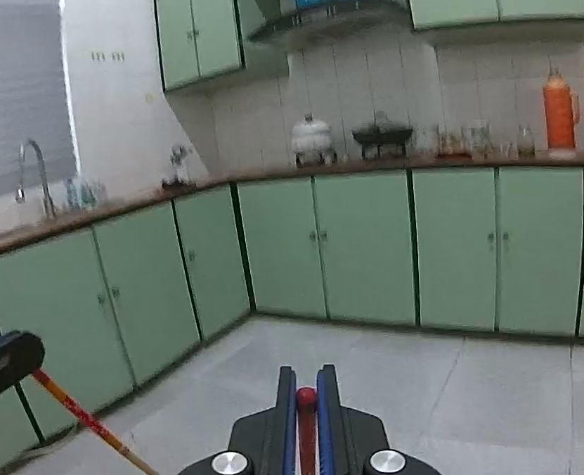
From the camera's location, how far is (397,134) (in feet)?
6.411

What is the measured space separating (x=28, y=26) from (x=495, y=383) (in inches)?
103.73

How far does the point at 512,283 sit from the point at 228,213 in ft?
4.621

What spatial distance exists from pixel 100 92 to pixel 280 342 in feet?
5.358

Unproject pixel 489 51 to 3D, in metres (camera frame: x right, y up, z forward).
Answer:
(0.987, 0.958, 1.878)

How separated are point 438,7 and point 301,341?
1639 mm

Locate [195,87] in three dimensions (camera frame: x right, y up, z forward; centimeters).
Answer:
(-59.4, 92.7, 250.4)

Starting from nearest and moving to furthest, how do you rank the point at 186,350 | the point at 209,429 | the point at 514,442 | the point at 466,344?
the point at 514,442
the point at 209,429
the point at 466,344
the point at 186,350

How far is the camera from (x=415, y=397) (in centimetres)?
142.2

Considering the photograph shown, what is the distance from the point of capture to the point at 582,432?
1.014 meters

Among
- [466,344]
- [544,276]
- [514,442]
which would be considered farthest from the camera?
[466,344]

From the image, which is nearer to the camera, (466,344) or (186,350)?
(466,344)

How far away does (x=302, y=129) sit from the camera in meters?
2.180

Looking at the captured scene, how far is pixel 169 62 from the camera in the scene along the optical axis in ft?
7.832

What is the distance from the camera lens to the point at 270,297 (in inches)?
90.71

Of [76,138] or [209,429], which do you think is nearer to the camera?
[209,429]

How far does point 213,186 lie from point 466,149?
120.9 centimetres

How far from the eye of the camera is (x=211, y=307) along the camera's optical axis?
207.7 cm

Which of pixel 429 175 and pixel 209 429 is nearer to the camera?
pixel 209 429

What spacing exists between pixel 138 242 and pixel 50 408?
757mm

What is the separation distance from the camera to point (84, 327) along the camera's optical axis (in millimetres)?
1457

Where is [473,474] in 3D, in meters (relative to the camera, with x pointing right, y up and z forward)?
(0.506, -0.655, 0.993)

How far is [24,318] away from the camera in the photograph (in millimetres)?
1257
